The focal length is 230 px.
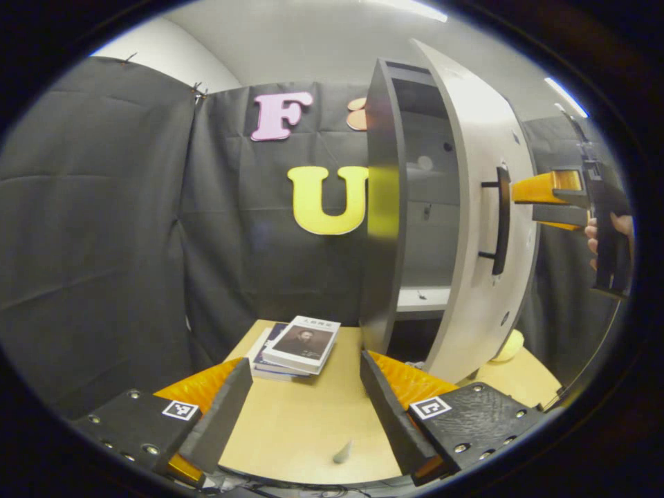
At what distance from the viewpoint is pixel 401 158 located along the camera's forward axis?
357mm

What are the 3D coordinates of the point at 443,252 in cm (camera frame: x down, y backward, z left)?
(1.3, -69.5, -38.5)

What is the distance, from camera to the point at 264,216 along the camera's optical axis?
0.872 metres

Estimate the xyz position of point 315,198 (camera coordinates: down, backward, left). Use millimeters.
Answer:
(-228, -863, 62)

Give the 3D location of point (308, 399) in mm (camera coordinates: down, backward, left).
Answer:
(474, -478, 47)

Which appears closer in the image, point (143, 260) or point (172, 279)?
point (143, 260)

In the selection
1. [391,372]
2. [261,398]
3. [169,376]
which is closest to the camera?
[391,372]

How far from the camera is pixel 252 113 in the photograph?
2.740 feet

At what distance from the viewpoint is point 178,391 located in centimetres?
7.3

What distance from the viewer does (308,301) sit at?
0.918 m

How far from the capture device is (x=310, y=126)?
2.817ft

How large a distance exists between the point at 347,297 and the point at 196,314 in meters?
0.720

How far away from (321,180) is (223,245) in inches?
20.27

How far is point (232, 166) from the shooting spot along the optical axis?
2.787 ft

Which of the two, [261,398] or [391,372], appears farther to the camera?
[261,398]

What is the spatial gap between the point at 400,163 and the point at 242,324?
0.978 meters

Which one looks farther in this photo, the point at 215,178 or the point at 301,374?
the point at 215,178

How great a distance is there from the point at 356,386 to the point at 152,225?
3.212ft

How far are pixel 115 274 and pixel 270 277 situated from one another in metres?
0.635

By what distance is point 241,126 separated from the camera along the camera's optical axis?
82.0cm

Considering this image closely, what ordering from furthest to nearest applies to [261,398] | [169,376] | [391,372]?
[169,376] → [261,398] → [391,372]

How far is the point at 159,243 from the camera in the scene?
27.03 inches

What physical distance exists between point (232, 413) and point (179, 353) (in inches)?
38.02
